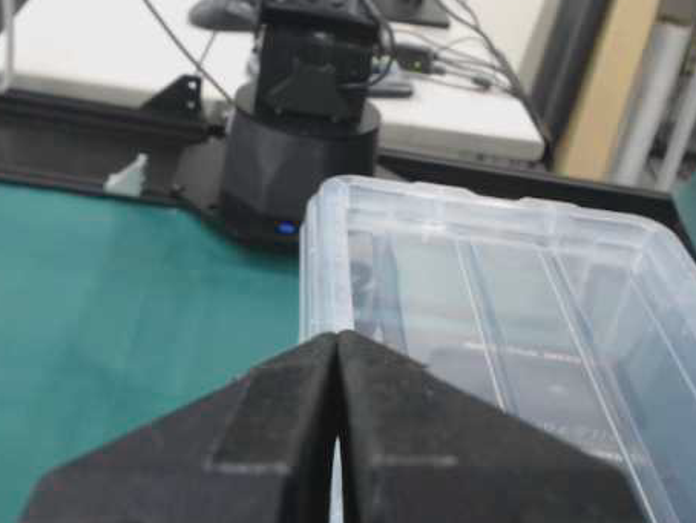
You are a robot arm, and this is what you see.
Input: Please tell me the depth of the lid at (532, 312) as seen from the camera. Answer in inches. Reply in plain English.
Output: Looking through the camera, the lid at (532, 312) is about 21.6 inches away.
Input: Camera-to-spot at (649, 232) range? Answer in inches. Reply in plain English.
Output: The distance between the camera and the spot at (649, 232) comes out to 21.2 inches.
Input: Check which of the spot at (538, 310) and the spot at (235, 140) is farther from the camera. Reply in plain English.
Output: In terms of distance to the camera, between the spot at (538, 310) and the spot at (235, 140) the larger belongs to the spot at (235, 140).
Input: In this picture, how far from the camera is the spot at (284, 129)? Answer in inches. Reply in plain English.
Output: The spot at (284, 129) appears at a camera distance of 28.1 inches.
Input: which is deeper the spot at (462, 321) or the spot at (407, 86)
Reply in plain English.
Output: Of the spot at (462, 321) and the spot at (407, 86), the more distant from the viewpoint is the spot at (407, 86).
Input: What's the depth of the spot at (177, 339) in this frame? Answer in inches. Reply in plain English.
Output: The camera is separated from the spot at (177, 339) by 25.8 inches.
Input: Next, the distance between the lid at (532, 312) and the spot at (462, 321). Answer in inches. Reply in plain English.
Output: distance from the lid at (532, 312) to the spot at (462, 321) is roughly 1.5 inches
